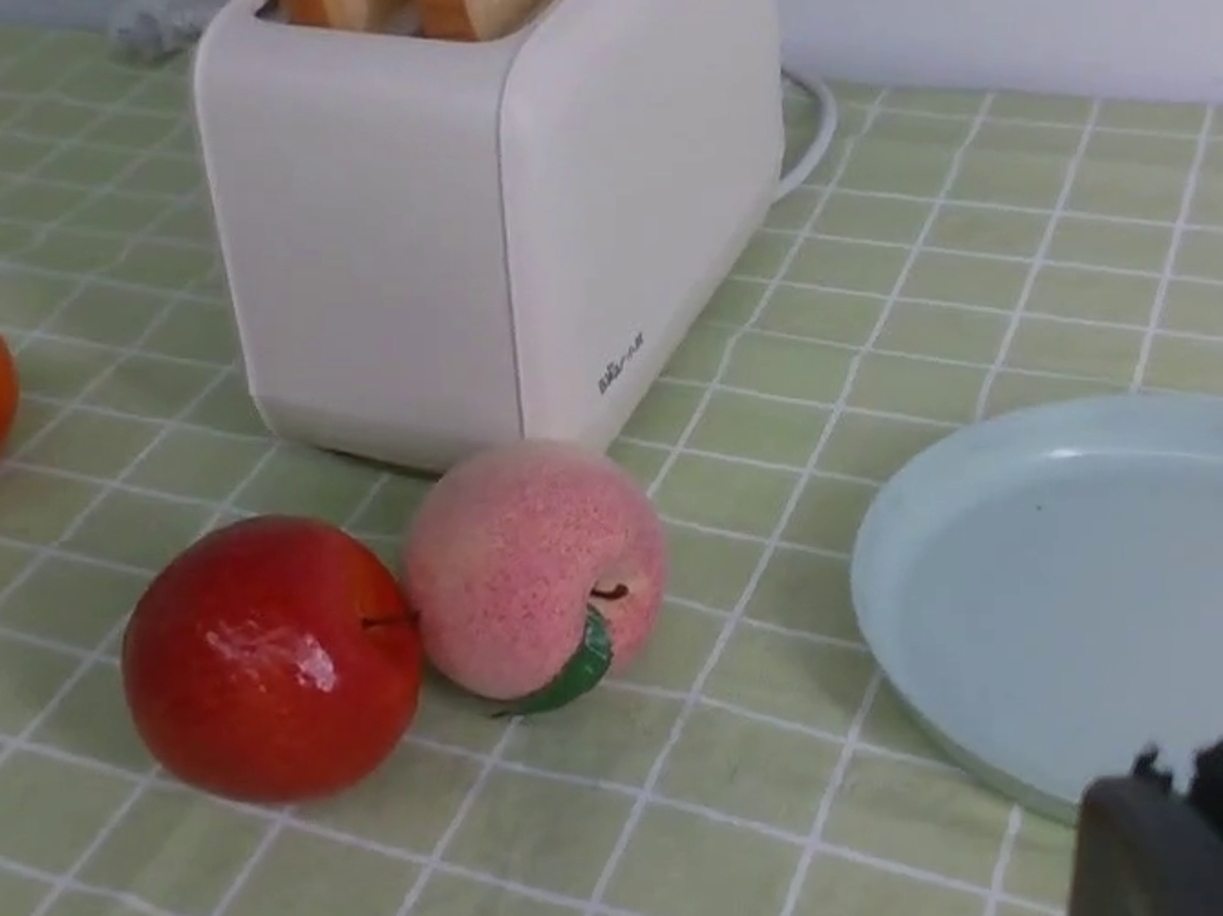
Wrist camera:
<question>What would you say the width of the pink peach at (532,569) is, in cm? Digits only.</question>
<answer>7.6</answer>
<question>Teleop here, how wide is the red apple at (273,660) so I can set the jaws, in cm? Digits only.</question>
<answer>8.2</answer>
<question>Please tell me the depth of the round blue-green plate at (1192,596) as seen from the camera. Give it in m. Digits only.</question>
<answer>0.505</answer>
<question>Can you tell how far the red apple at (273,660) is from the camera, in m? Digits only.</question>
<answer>0.439</answer>
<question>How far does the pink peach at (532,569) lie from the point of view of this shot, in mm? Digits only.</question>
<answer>458</answer>
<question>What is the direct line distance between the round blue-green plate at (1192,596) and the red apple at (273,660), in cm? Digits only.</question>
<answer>27.7</answer>
